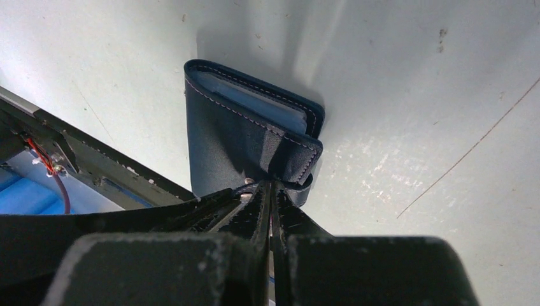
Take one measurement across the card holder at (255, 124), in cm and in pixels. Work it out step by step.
Actual size: about 6.1 cm
Opposite edges: (245, 191), (256, 78)
Size in pixels = sqrt((256 - 245)^2 + (191 - 78)^2) = 114 px
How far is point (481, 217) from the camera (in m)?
0.12
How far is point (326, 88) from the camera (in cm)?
11.7
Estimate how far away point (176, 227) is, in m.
0.11
